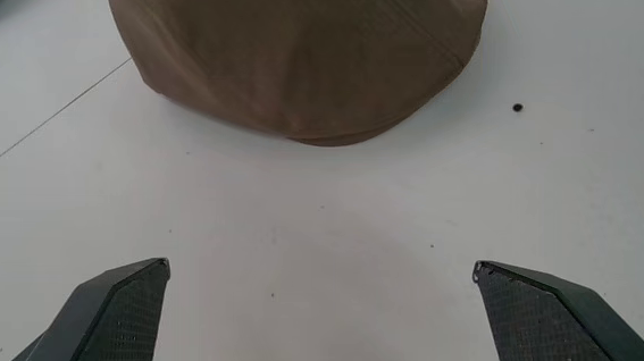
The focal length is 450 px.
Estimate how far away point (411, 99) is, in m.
0.246
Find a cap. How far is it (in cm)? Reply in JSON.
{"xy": [303, 47], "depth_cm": 22.4}
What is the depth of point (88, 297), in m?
0.075
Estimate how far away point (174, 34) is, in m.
0.240
